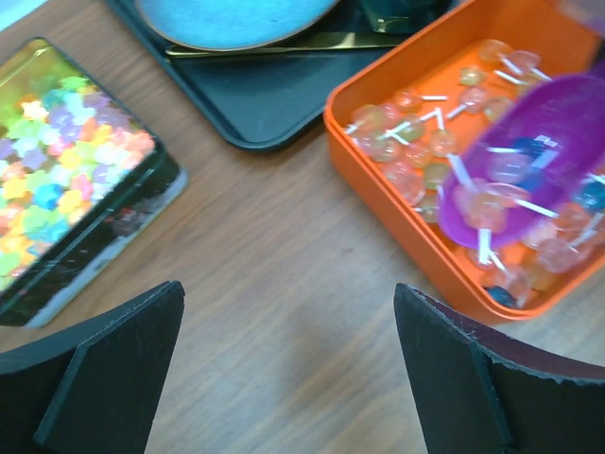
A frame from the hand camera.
Input: How far does the surface at <225, 124> lie from the point of view of this shot? Answer in cm.
Output: 31.0
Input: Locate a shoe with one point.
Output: Not in view.
Input: How far away does the black tray near <273, 85> sit from the point where this was shot? Answer in cm.
Output: 32.2
Input: Estimate the distance that separates the surface at <293, 159> and the orange tray near <388, 203>. Answer in cm.
Output: 9.8
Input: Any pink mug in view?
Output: No.
